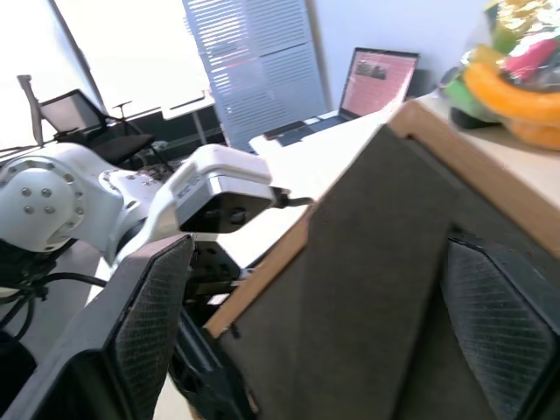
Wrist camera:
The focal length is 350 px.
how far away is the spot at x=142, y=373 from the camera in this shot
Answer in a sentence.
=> The distance between the lens and the spot at x=142, y=373 is 0.067 m.
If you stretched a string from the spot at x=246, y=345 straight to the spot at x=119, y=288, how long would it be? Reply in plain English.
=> Straight-line distance, the spot at x=246, y=345 to the spot at x=119, y=288: 0.102 m.
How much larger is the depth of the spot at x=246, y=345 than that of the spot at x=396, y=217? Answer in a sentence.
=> Taking the spot at x=396, y=217 as the reference, the spot at x=246, y=345 is farther away by 0.056 m.
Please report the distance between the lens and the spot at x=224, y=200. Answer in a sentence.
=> Seen from the camera, the spot at x=224, y=200 lies at a depth of 0.169 m.
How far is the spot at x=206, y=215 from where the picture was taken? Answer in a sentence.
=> Along the camera's viewing axis, the spot at x=206, y=215 is 0.173 m out.
